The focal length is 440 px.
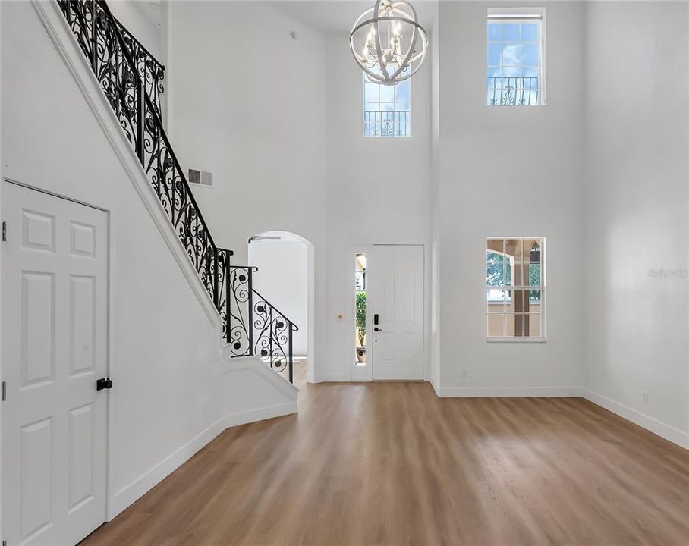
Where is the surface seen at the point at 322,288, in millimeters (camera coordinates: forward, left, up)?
(7719, 393, -273)

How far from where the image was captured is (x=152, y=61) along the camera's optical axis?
5.08 metres

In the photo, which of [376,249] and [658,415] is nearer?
[658,415]

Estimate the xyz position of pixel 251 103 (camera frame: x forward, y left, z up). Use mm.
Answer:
(6863, 1450, 2646)

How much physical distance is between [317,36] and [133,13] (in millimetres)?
3010

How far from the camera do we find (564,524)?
298 centimetres

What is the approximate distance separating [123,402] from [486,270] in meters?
5.26

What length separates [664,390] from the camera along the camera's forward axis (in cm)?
480

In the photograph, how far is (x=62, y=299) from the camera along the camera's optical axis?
8.66 ft

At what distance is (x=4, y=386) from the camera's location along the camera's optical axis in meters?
2.22

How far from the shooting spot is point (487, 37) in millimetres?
6805

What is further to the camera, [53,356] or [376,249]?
[376,249]

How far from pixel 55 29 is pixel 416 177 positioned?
19.8 ft

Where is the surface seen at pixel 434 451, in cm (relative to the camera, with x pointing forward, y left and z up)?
(436, -89, -177)

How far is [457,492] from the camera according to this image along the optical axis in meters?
3.45

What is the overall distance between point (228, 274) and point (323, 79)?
15.2 ft

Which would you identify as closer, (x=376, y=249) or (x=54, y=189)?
(x=54, y=189)

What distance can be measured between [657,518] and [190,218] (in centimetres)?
459

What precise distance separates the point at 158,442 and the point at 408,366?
16.2 feet

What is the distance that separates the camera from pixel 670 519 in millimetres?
3045

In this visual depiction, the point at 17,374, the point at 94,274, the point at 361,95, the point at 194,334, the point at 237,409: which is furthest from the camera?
the point at 361,95

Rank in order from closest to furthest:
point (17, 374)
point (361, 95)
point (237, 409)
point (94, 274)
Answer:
point (17, 374), point (94, 274), point (237, 409), point (361, 95)

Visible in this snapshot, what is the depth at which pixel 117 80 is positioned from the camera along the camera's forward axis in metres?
3.45
